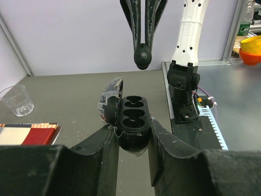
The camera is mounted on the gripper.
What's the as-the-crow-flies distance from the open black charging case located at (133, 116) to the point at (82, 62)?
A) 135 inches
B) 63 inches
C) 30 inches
C) 30 inches
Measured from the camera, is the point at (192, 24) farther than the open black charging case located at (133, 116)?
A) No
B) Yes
B) Yes
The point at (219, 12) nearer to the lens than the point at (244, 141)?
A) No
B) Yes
A) No
